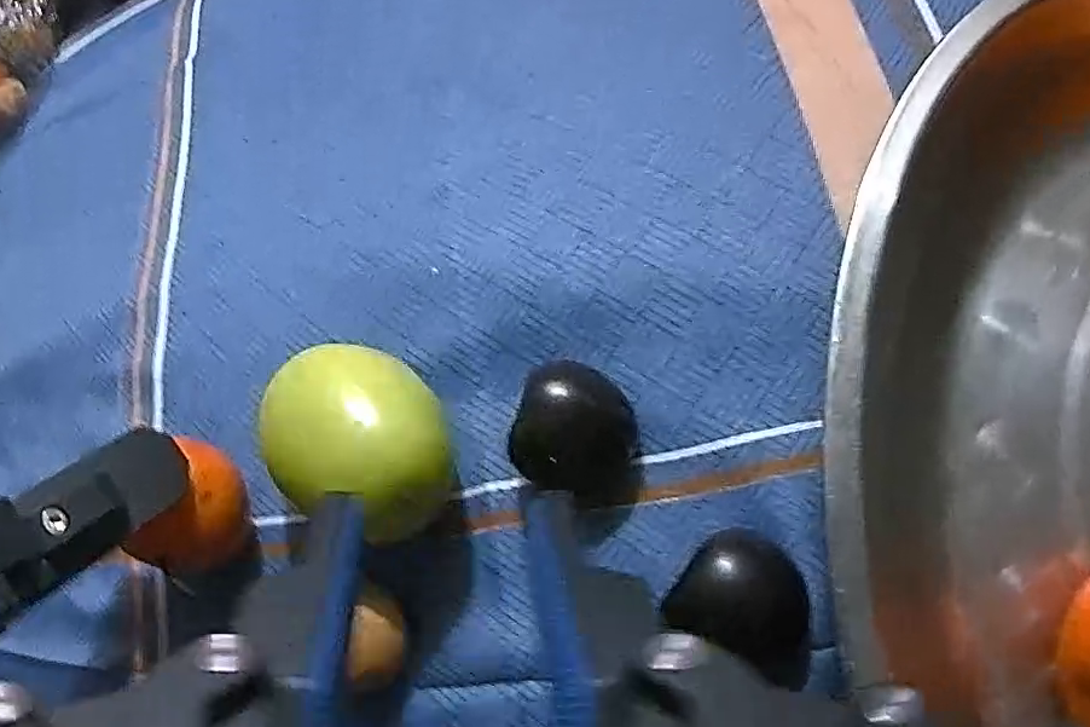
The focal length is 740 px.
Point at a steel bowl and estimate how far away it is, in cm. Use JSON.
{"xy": [1076, 362], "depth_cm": 11.9}
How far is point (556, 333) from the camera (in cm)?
16.9
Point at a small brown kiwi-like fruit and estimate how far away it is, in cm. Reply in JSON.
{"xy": [377, 635], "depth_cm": 14.4}
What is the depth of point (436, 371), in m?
0.180
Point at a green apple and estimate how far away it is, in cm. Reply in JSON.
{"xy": [351, 422], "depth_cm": 13.3}
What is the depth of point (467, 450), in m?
0.171
